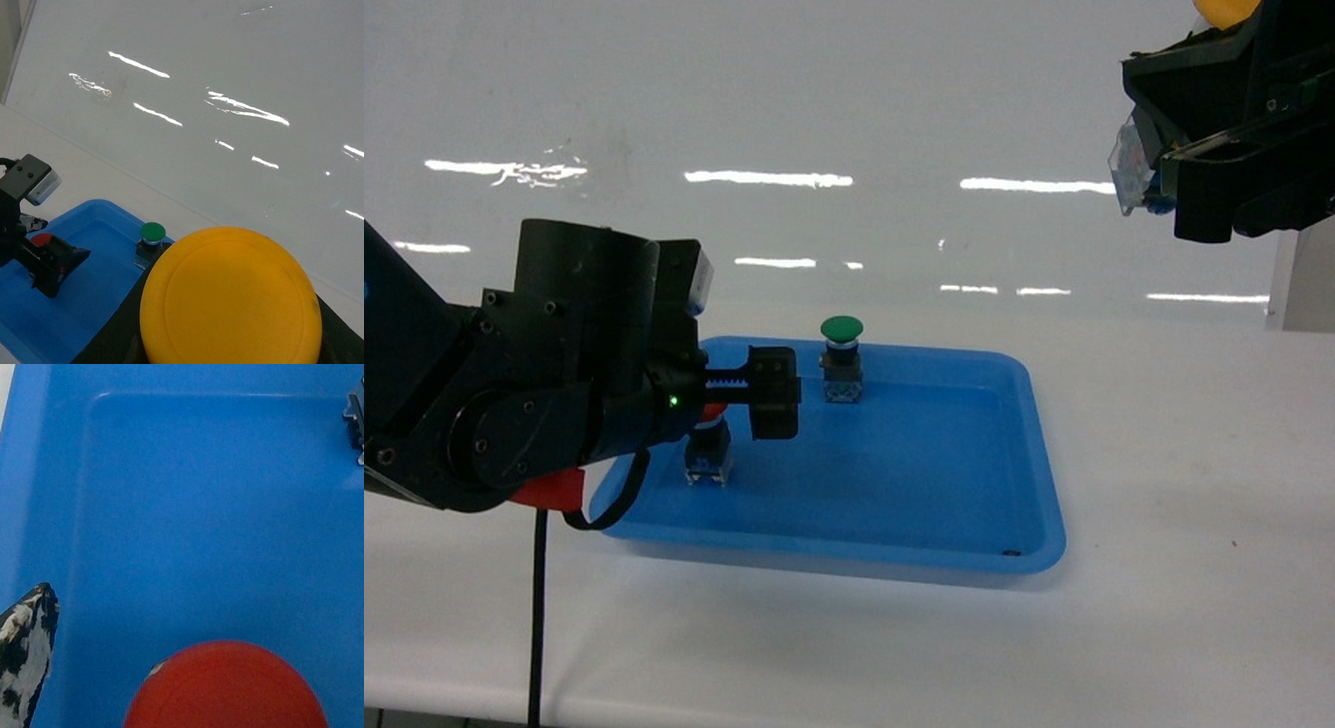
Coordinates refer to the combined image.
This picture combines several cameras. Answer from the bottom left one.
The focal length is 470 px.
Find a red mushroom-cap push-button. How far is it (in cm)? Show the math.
Pixel: (225, 703)
Opposite edges: (133, 699), (316, 699)
Size in pixels = 316 - 133 = 183 px
Actual size ≈ 3.2 cm
Depth = focal length · actual size / size in pixels = 470 · 3.2 / 183 = 8.2 cm
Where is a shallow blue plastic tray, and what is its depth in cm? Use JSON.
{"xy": [182, 492], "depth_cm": 18.5}
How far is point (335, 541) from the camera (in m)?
0.181
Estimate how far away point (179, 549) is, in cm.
17.3
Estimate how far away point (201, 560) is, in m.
0.171
